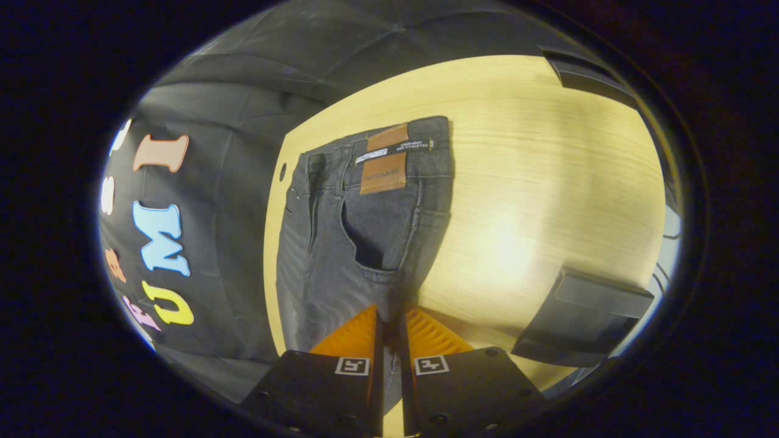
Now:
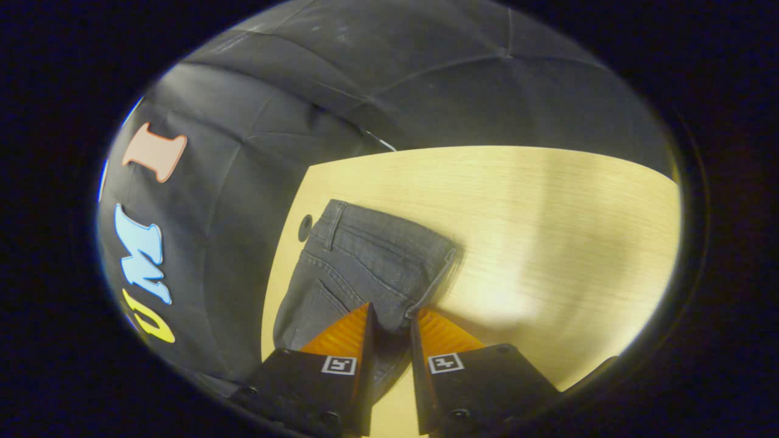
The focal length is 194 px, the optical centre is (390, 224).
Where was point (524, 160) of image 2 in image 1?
[362, 99]
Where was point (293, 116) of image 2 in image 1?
[269, 103]
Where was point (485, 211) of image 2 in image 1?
[342, 128]
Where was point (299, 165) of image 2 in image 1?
[280, 136]
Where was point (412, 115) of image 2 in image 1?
[354, 85]
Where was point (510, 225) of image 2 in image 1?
[348, 130]
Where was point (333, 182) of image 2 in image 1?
[297, 140]
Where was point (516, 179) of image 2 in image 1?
[356, 109]
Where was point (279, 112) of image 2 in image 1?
[257, 102]
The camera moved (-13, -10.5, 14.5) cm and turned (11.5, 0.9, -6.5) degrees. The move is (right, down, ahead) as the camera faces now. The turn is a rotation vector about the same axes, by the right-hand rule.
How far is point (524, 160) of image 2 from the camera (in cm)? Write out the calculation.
In image 1: (362, 99)
Lens distortion: too large to triangulate
Depth ≈ 11.9 cm
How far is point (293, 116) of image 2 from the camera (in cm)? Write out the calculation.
In image 1: (269, 103)
Lens distortion: too large to triangulate
Depth ≈ 47.2 cm
